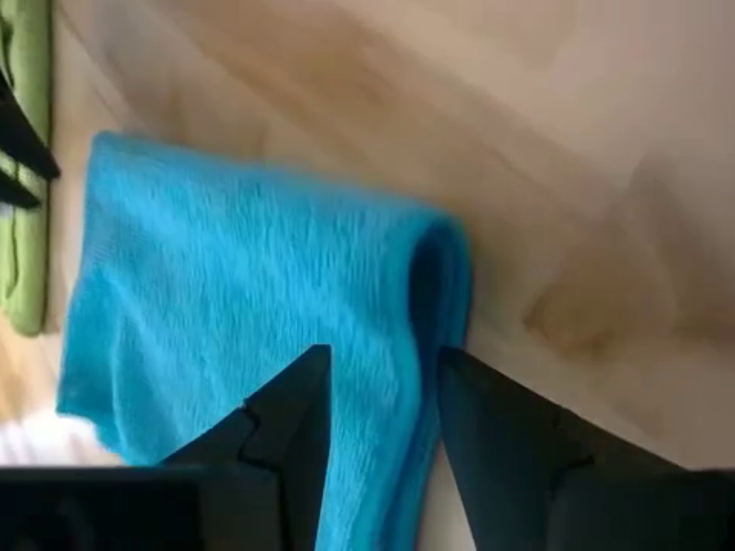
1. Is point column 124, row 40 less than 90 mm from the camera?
no
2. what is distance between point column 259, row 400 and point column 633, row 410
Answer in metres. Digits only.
0.069
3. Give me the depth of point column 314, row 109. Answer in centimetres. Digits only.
14.1
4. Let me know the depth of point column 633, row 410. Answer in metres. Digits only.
0.094
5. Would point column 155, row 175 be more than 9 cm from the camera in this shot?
yes
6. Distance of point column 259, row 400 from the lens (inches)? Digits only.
3.0
